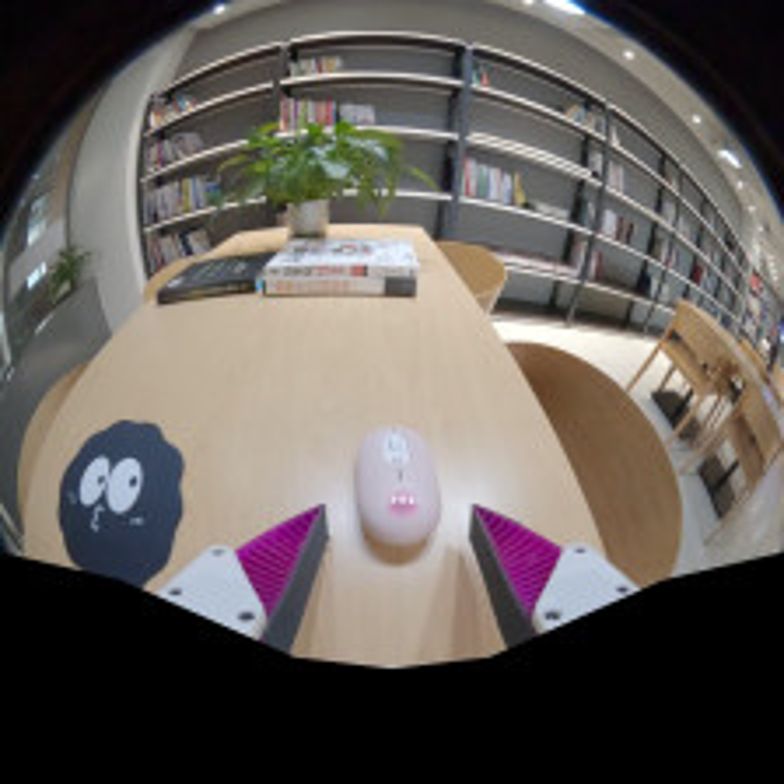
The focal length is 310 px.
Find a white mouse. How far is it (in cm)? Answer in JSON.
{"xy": [397, 495], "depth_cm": 19.0}
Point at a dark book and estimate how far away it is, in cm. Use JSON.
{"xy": [239, 274], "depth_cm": 49.7}
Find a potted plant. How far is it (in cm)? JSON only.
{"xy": [306, 166], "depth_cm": 47.1}
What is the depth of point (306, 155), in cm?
48.3
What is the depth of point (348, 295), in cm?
49.5
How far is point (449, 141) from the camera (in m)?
1.468
